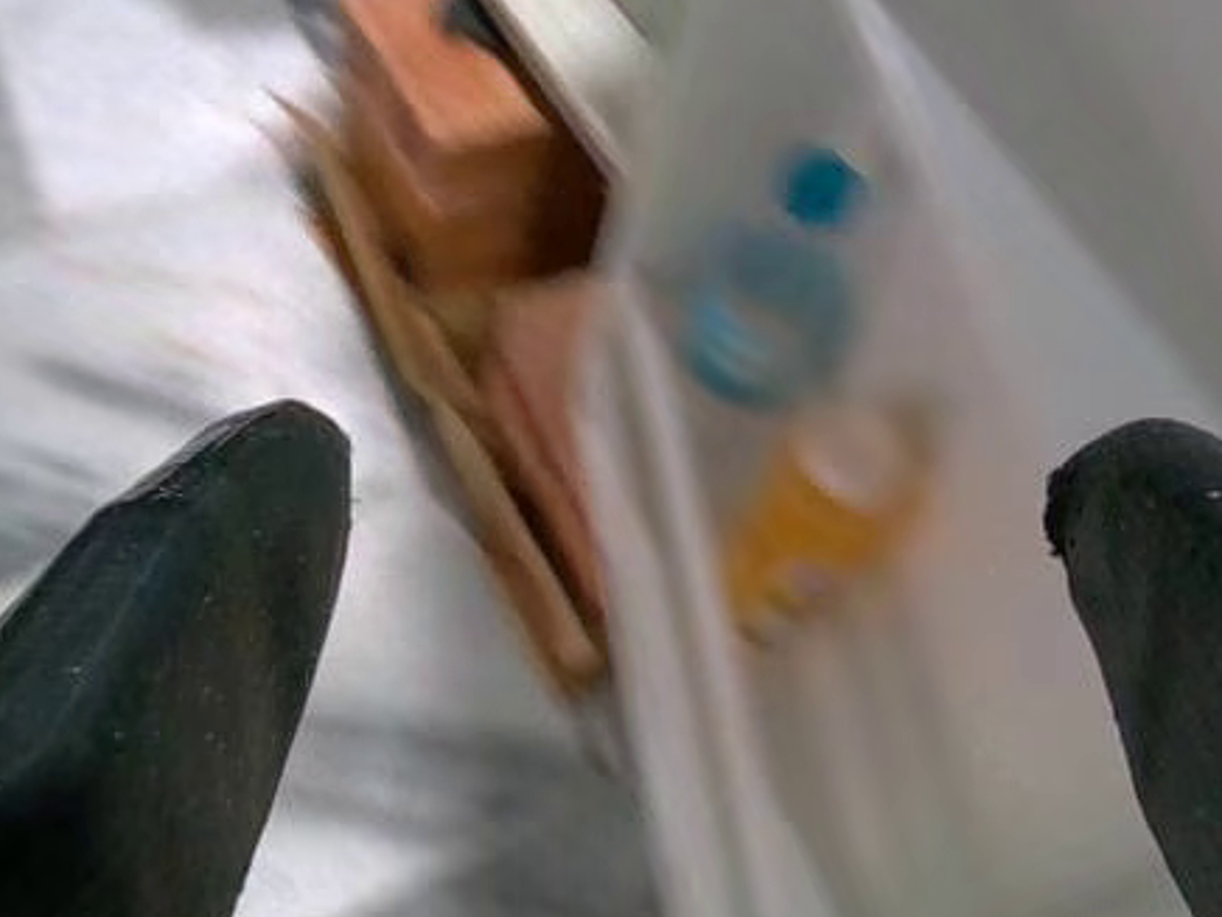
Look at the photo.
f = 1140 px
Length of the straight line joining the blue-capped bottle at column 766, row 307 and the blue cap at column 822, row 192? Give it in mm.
59 millimeters

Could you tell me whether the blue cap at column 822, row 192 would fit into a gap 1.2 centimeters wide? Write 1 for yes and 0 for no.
0

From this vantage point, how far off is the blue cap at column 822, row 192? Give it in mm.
423 millimeters

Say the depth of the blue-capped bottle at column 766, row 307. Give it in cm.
46.5 centimeters

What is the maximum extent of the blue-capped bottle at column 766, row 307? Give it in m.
0.099 meters

